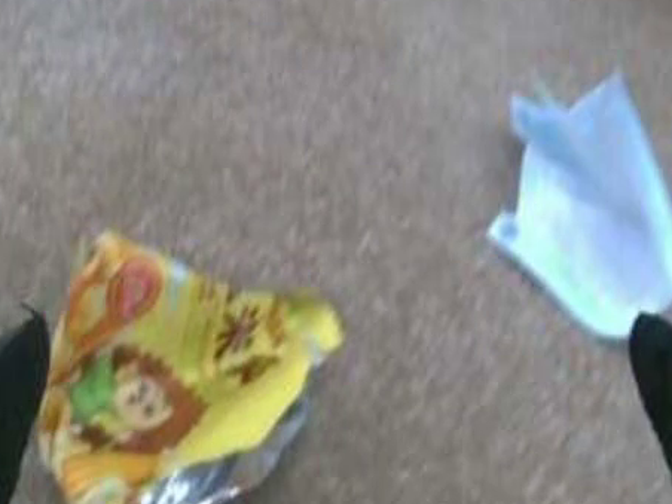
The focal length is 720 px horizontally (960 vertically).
d_depth(the spot at x=375, y=196, the spot at x=97, y=378):
5.3 inches
the spot at x=503, y=406 camera range:
12.0 inches
more remote of the spot at x=45, y=491 and the spot at x=275, y=196:
the spot at x=275, y=196
the spot at x=91, y=133 depth estimate:
12.5 inches
the spot at x=375, y=196–the spot at x=97, y=378 distance:
6.8 inches
measured depth of the spot at x=570, y=27:
21.2 inches
range the spot at x=45, y=491 to the spot at x=503, y=406:
7.3 inches
